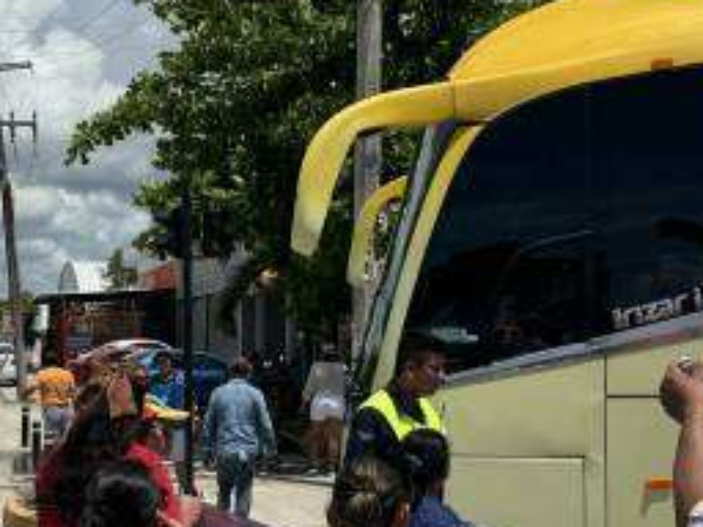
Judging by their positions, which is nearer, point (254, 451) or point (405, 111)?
point (405, 111)

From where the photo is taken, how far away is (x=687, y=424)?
7.07ft

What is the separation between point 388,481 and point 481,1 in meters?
16.7

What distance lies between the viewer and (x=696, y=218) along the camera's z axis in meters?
5.87

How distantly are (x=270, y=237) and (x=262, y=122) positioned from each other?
1.68 meters

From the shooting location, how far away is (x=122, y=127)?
19.9 metres

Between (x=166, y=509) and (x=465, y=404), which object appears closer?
(x=166, y=509)

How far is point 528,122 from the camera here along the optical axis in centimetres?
615

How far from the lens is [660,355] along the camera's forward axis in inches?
227

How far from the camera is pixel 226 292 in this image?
82.9ft

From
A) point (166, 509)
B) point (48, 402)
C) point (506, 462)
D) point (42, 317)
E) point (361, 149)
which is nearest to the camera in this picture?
point (166, 509)

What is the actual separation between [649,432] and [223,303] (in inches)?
789

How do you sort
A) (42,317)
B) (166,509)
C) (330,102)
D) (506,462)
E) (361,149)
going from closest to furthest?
(166,509)
(506,462)
(361,149)
(330,102)
(42,317)

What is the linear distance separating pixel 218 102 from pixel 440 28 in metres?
3.32

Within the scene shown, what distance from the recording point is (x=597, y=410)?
580 centimetres

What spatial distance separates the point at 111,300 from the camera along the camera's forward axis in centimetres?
2998

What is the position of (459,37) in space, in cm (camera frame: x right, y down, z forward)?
(149, -315, 1857)

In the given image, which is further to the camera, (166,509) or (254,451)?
(254,451)

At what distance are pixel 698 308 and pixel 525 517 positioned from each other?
1190 mm

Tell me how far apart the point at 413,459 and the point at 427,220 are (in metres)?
3.43

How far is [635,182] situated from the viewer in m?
5.99

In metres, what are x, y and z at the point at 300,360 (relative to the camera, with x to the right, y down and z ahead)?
(-1.05, 2.00, 26.34)

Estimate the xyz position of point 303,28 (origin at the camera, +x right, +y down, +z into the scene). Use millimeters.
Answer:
(-690, -3254, 18283)
